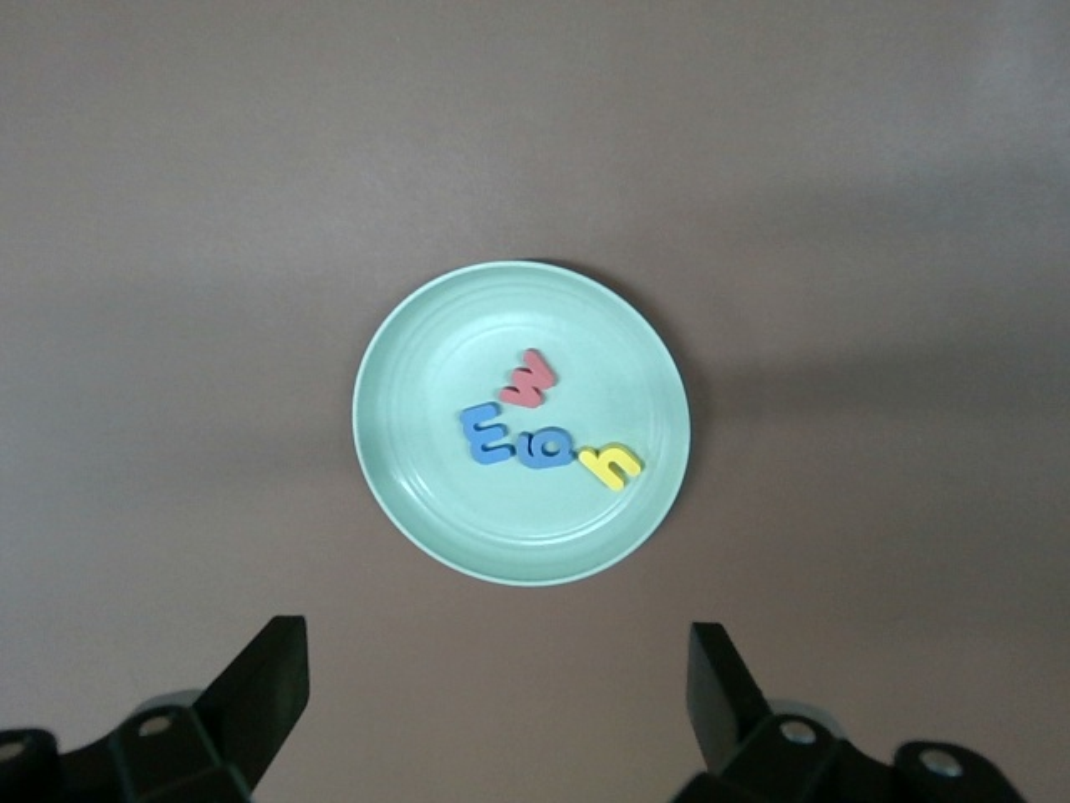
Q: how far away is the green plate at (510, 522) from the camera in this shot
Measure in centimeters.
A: approx. 41.8 centimeters
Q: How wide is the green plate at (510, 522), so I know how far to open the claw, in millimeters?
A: approx. 197 millimeters
